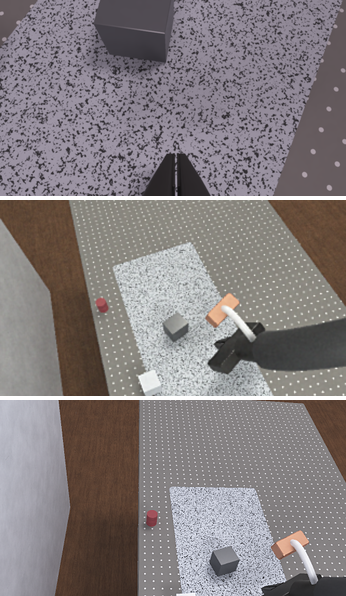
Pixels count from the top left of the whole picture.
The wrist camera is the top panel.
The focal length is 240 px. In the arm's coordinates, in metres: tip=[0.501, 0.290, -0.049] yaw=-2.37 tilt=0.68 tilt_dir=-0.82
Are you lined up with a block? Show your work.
Block: at (136, 28)
Going straight down, the gripper lands at: (175, 161)
Offset right in the image ≈ -0.027 m
Offset up in the image ≈ 0.088 m
Image right, in the arm's axes = (cos(yaw), sin(yaw)) = (cos(-2.37), sin(-2.37)) = (-0.717, -0.697)
Image up, in the arm's axes = (-sin(yaw), cos(yaw)) = (0.697, -0.717)
Move = offset right · image right + offset up · image up = -0.027 · (-0.717, -0.697) + 0.088 · (0.697, -0.717) = (0.081, -0.044) m
Goal = tip + move = (0.501, 0.290) + (0.081, -0.044) = (0.582, 0.246) m
Distance to move = √(0.081² + (-0.044)²) = 0.092 m
Lined up (within 0.02 m)? 0.092 ≥ 0.02, so no
